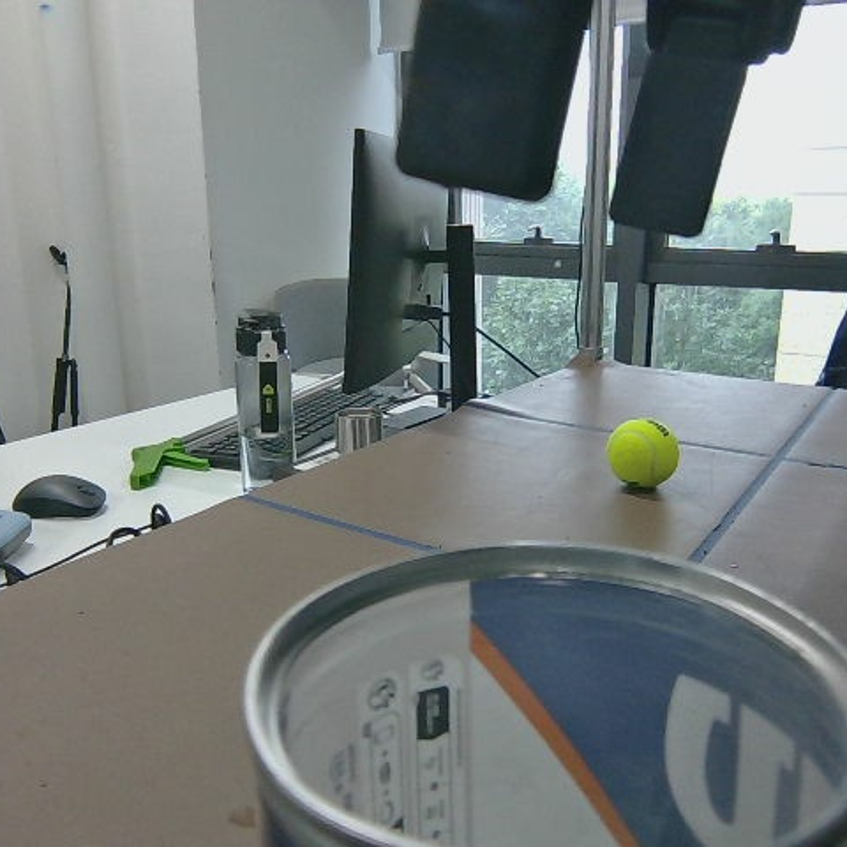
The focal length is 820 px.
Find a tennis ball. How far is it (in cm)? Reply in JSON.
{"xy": [641, 445], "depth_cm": 76.1}
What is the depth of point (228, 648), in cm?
50.6
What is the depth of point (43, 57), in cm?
228.3
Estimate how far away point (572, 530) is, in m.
0.69
